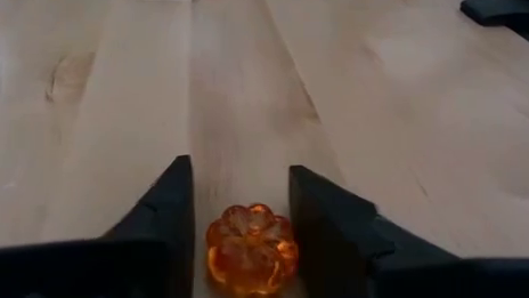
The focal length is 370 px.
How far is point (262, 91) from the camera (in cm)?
15.8
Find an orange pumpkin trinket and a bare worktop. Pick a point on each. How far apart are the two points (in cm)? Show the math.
Orange pumpkin trinket: at (253, 250), depth ≈ 9.4 cm
Bare worktop: at (242, 48), depth ≈ 18.3 cm
Difference across the image ≈ 6.9 cm
Depth difference = 18.3 − 9.4 = 8.9 cm
Straight-line distance = √(difference across the image² + depth difference²) = √(6.9² + 8.9²) = 11.3 cm
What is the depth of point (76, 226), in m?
0.10
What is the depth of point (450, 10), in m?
0.24
